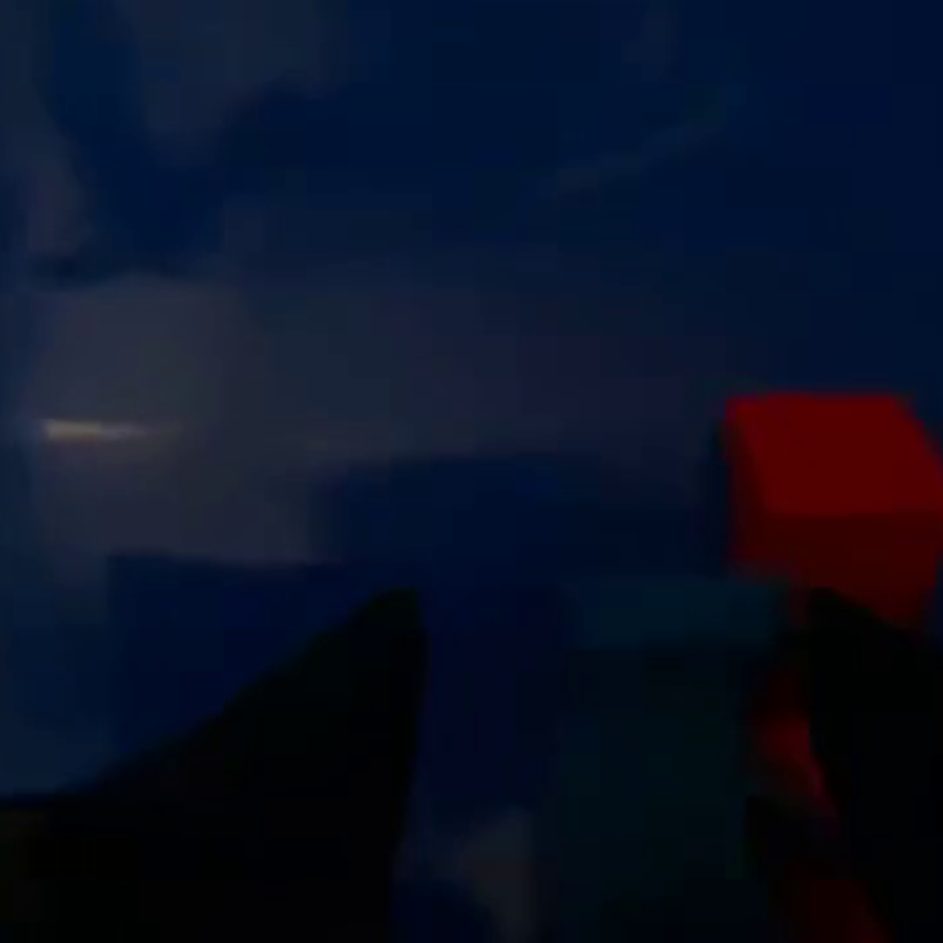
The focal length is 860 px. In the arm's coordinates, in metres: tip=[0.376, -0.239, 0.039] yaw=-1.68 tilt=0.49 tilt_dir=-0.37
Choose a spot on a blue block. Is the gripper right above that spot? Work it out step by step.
Blue block: pixel (661, 687)
Going straight down, the gripper lands at: (604, 620)
Gap right in the image ≈ 0.007 m
Gap up in the image ≈ -0.008 m
Image right, in the arm's axes = (cos(yaw), sin(yaw)) = (cos(-1.68), sin(-1.68)) = (-0.109, -0.994)
Image up, in the arm's axes = (-sin(yaw), cos(yaw)) = (0.994, -0.109)
Move = gap right × image right + gap up × image up = 0.007 × (-0.109, -0.994) + (-0.008) × (0.994, -0.109) = (-0.009, -0.006) m
Target = tip + move = (0.376, -0.239) + (-0.009, -0.006) = (0.367, -0.245) m
Distance to move = √((-0.009)² + (-0.006)²) = 0.011 m
Lined up (within 0.02 m)? 0.011 < 0.02, so yes
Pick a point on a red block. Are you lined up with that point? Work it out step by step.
Red block: pixel (842, 499)
Going straight down, the gripper lands at: (604, 620)
Gap right in the image ≈ 0.033 m
Gap up in the image ≈ 0.016 m
Image right, in the arm's axes = (cos(yaw), sin(yaw)) = (cos(-1.68), sin(-1.68)) = (-0.109, -0.994)
Image up, in the arm's axes = (-sin(yaw), cos(yaw)) = (0.994, -0.109)
Move = gap right × image right + gap up × image up = 0.033 × (-0.109, -0.994) + 0.016 × (0.994, -0.109) = (0.012, -0.035) m
Target = tip + move = (0.376, -0.239) + (0.012, -0.035) = (0.388, -0.274) m
Distance to move = √(0.012² + (-0.035)²) = 0.037 m
Lined up (within 0.02 m)? 0.037 ≥ 0.02, so no
